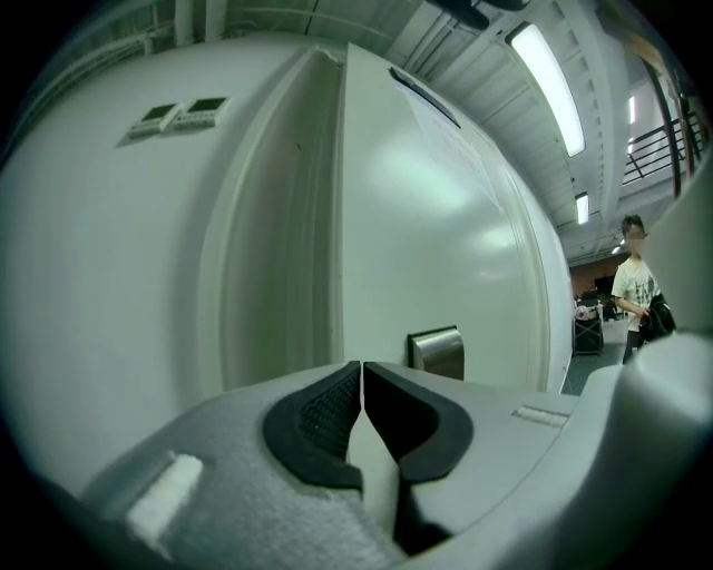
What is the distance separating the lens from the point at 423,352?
0.125m

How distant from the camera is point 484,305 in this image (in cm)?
20.8

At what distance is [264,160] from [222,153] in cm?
6.6

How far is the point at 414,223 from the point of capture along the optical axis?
165 mm

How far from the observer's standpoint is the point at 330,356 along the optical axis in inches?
4.19

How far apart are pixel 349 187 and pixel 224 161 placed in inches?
6.21

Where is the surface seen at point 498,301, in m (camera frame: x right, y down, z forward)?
(0.236, 0.033, 0.235)

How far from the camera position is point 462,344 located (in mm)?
149

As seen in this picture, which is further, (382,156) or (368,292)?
(382,156)

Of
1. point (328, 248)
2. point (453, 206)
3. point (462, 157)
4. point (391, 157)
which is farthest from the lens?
point (462, 157)

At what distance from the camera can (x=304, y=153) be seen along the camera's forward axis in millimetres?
162

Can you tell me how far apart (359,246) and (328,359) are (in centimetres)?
8.6

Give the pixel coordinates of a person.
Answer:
[635,285]

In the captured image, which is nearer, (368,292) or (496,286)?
(368,292)

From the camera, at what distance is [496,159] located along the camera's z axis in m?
0.537

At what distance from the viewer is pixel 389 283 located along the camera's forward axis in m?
0.135

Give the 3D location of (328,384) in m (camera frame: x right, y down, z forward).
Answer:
(-0.015, 0.050, 0.073)

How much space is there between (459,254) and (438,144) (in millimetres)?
232
